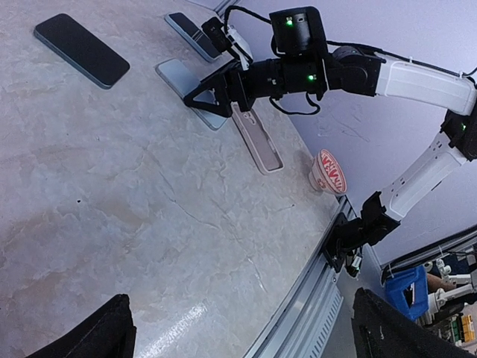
Q1. To get the tool pointing straight at the phone at (60, 33), which way do I go and by how much, in centimetres? Roughly is fine.
A1. Just 24 centimetres left and 15 centimetres up.

Q2. distance from camera to the phone at (60, 33), in centimetres? Roughly is fine.
A2. About 26 centimetres from the camera.

